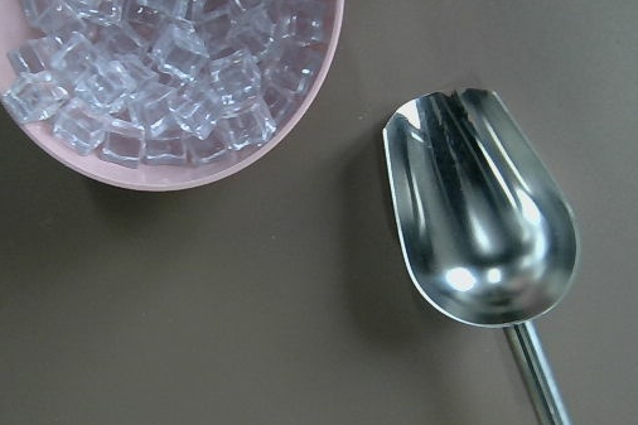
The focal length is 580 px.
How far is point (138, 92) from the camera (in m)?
0.338
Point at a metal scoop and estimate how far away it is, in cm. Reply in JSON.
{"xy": [484, 220], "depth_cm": 36.4}
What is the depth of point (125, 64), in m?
0.343
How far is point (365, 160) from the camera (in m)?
0.387
